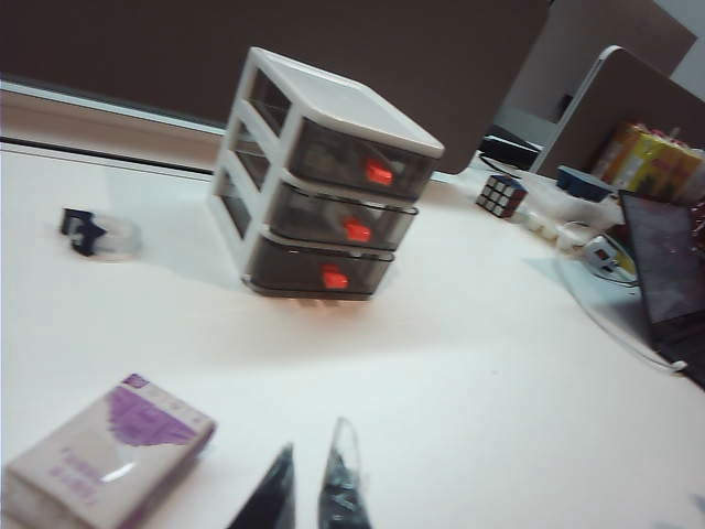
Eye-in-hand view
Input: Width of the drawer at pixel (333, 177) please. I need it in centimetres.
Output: 4.0cm
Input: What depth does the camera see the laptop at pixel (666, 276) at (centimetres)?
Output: 72.8cm
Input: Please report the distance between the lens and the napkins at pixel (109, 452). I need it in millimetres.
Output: 220mm
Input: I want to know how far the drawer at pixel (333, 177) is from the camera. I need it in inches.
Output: 15.5in
